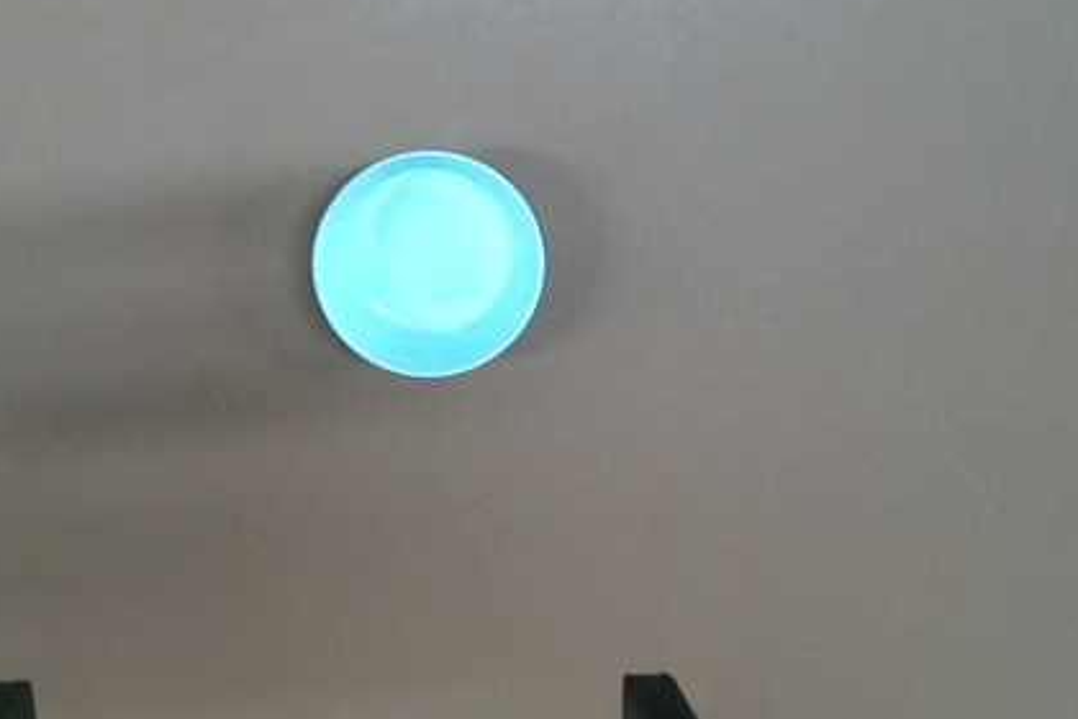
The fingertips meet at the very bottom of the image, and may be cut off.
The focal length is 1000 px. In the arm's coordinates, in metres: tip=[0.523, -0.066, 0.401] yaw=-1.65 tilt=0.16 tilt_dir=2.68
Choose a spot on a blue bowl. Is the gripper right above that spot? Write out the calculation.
Blue bowl: pixel (427, 263)
Spot straight below the gripper: (411, 252)
Gap right in the picture ≈ 0.007 m
Gap up in the picture ≈ -0.005 m
Picture right, in the arm's axes = (cos(yaw), sin(yaw)) = (cos(-1.65), sin(-1.65)) = (-0.079, -0.997)
Picture up, in the arm's axes = (-sin(yaw), cos(yaw)) = (0.997, -0.079)
Move = gap right × picture right + gap up × picture up = 0.007 × (-0.079, -0.997) + (-0.005) × (0.997, -0.079) = (-0.006, -0.007) m
New position = tip + move = (0.523, -0.066) + (-0.006, -0.007) = (0.517, -0.073) m
Length of the move = √((-0.006)² + (-0.007)²) = 0.009 m
Lined up (within 0.02 m)? 0.009 < 0.02, so yes
